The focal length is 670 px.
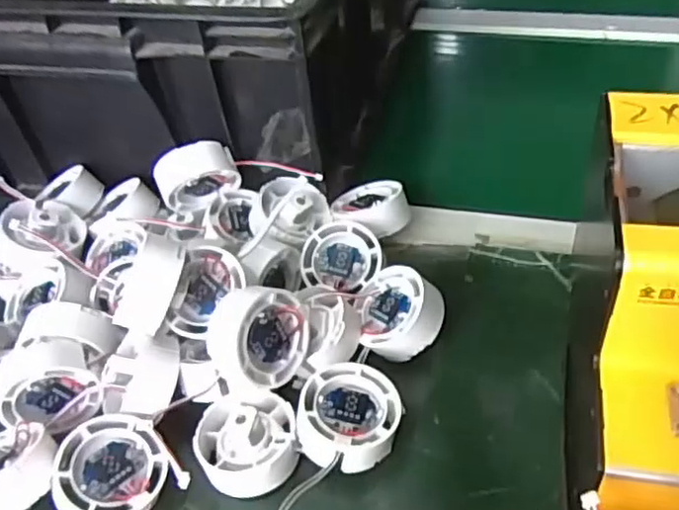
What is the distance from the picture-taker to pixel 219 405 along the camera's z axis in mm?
385

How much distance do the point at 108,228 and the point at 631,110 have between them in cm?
35.0

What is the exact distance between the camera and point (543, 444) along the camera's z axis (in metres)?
0.365

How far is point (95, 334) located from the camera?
0.410 metres

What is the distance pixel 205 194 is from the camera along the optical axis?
0.481m

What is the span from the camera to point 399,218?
0.468 metres

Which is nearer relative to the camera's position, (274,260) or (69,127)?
(274,260)

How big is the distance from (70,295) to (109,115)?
181 millimetres

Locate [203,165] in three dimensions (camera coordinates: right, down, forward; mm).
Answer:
(-91, -61, 460)

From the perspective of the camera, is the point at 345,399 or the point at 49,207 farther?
the point at 49,207

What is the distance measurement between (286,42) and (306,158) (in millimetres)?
93

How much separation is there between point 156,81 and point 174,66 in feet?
0.052

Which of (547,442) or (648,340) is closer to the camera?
(648,340)

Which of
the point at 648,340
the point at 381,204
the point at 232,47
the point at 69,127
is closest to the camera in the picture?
the point at 648,340

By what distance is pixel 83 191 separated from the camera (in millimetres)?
523

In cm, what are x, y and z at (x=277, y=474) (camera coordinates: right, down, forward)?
(-3.2, 11.6, 35.9)

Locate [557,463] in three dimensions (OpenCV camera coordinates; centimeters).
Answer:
(11.9, 11.3, 35.7)

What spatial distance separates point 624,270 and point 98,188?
1.344 feet

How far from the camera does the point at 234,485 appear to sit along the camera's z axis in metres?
0.360

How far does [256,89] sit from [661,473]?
0.358m

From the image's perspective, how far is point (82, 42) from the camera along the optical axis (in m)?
0.439

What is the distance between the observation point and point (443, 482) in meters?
0.354

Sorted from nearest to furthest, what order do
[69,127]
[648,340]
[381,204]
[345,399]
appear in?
[648,340]
[345,399]
[381,204]
[69,127]
